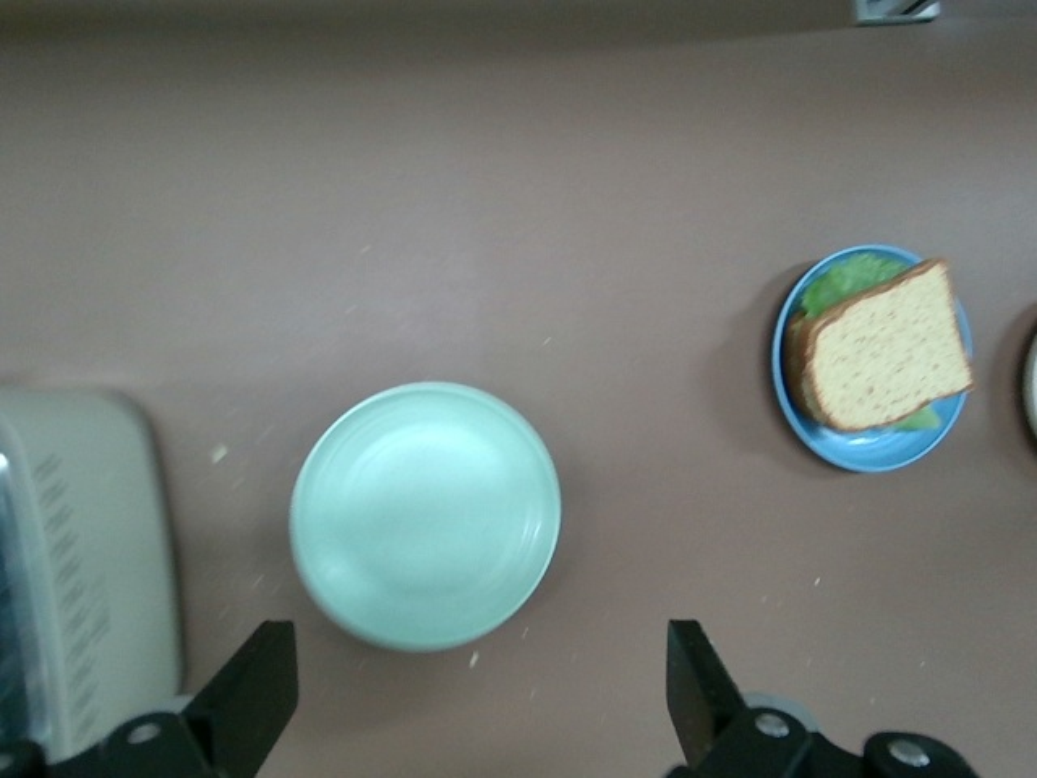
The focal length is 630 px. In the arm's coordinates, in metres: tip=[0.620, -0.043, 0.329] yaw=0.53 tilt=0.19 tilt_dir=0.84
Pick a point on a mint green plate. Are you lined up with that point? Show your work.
Mint green plate: pixel (426, 501)
Going straight down, the gripper lands at: (433, 465)
Offset right in the image ≈ -0.006 m
Offset up in the image ≈ -0.028 m
Image right, in the arm's axes = (cos(yaw), sin(yaw)) = (cos(0.53), sin(0.53)) = (0.863, 0.506)
Image up, in the arm's axes = (-sin(yaw), cos(yaw)) = (-0.506, 0.863)
Move = offset right * image right + offset up * image up = -0.006 * (0.863, 0.506) + (-0.028) * (-0.506, 0.863) = (0.009, -0.027) m
New position = tip + move = (0.620, -0.043) + (0.009, -0.027) = (0.629, -0.070) m
Distance to move = sqrt(0.009^2 + (-0.027)^2) = 0.028 m
Lined up (within 0.02 m)? 0.028 >= 0.02, so no
